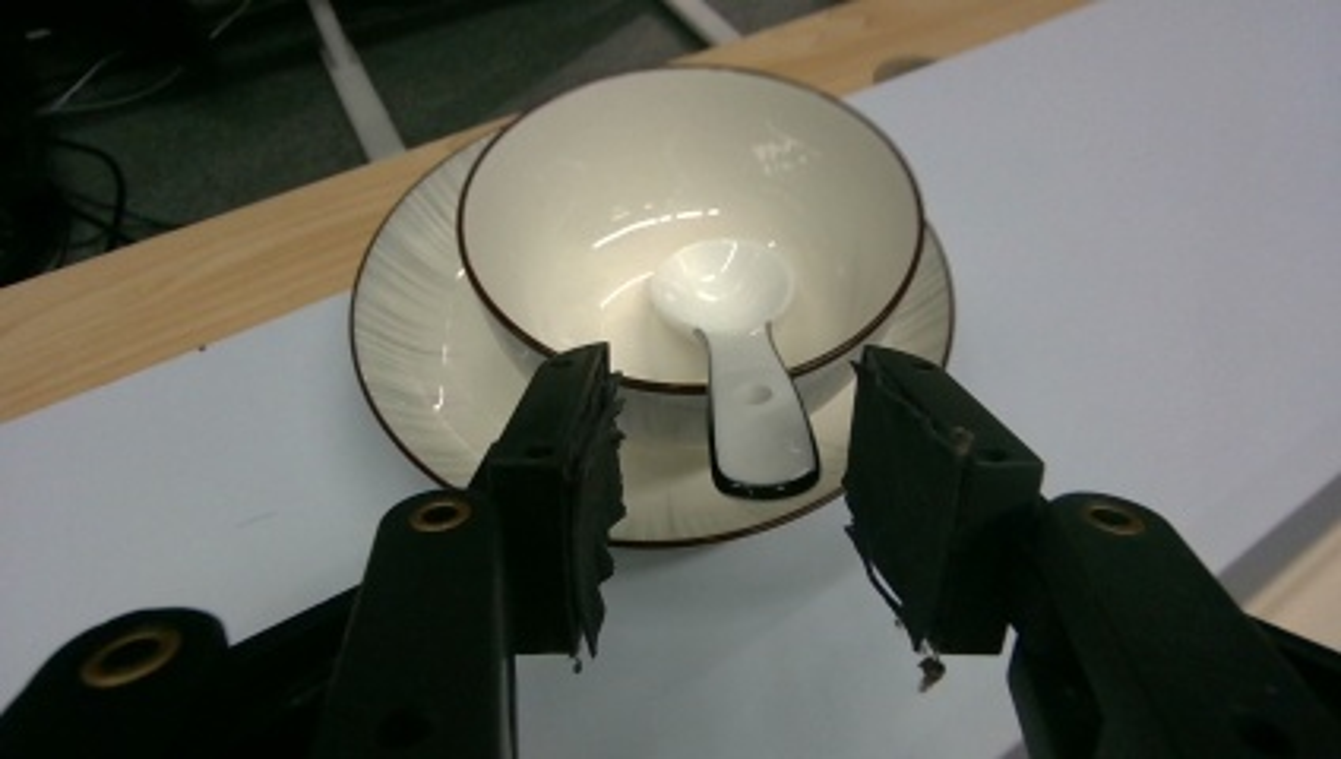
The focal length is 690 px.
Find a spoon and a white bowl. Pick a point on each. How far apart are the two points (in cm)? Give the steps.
Spoon: at (719, 289), depth: about 20.8 cm
White bowl: at (668, 159), depth: about 20.8 cm
Difference in the image plane: about 4.2 cm
Depth difference = 20.8 - 20.8 = 0.0 cm
Straight-line distance = sqrt(difference in the image plane^2 + depth difference^2) = sqrt(4.2^2 + 0.0^2) = 4.2 cm
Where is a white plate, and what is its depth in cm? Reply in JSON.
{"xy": [441, 362], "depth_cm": 21.2}
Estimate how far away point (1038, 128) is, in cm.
30.0
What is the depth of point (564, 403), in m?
0.088
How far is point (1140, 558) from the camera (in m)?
0.063
